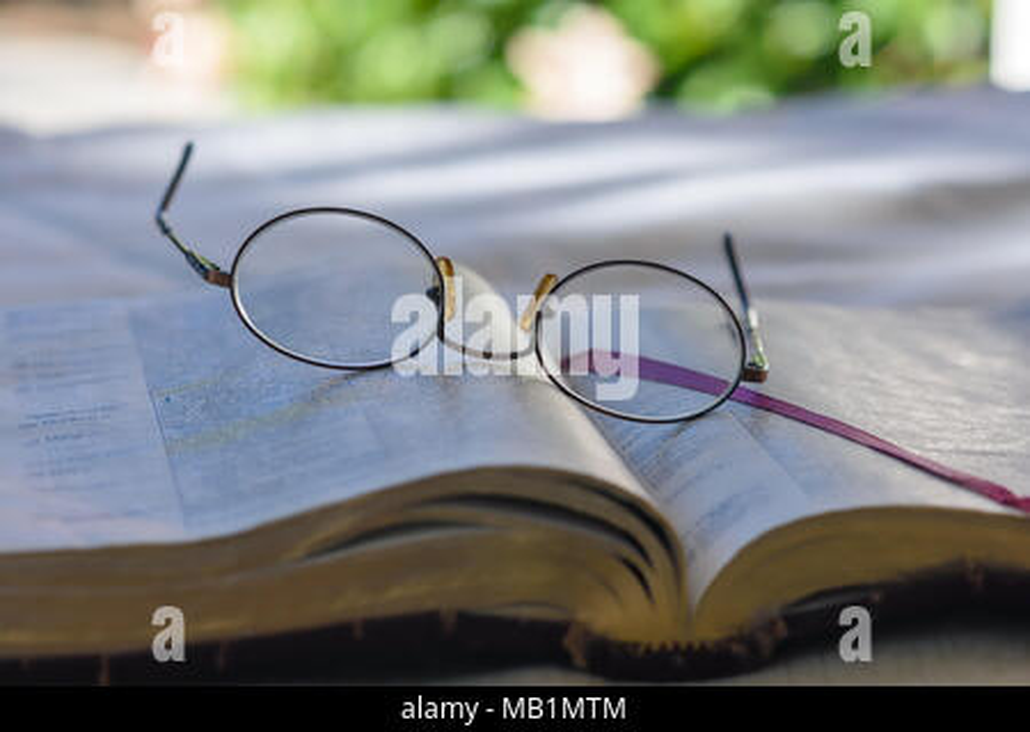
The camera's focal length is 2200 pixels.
<question>what depth is the eyeglasses at [564, 316] at
Answer in centimeters. Tell me briefly.</question>
<answer>It's about 54.4 centimetres away.</answer>
<question>Please identify which of the point at [802, 234] and the round eyeglass lens at [639, 341] is nearest the camera. Tell me briefly.</question>
<answer>The round eyeglass lens at [639, 341] is closer to the camera.</answer>
<question>Work out how far the thin metal eyeglass frame at [442, 298] is from the camera's viewpoint. Answer in centimeters. Tell me briefly.</question>
<answer>Its depth is about 49.6 centimetres.</answer>
<question>From this vantage point, how far off is the point at [60, 419], in centimeters? Tell me briefly.</question>
<answer>47.1 centimetres from the camera.</answer>
<question>How far does the point at [257, 376] lie from the point of view of this shot, in centimeters? Tell me briefly.</question>
<answer>Somewhere near 48.5 centimetres.</answer>
<question>Need depth of the point at [275, 399] from the camera. Answer in centimeters. Tell me briefly.</question>
<answer>The depth is 47.1 centimetres.</answer>
<question>If you stretched a string from the thin metal eyeglass frame at [442, 298] straight to the eyeglasses at [564, 316], how long would it be, in centimeters? Tell me briefly.</question>
<answer>Around 5.5 centimetres, point to point.</answer>
